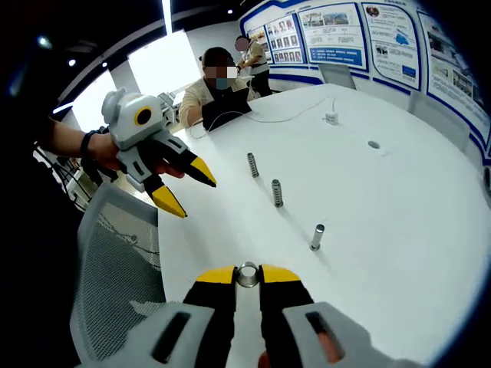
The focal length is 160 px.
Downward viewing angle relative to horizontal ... 42°
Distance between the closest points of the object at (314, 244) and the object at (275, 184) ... 9.2 centimeters
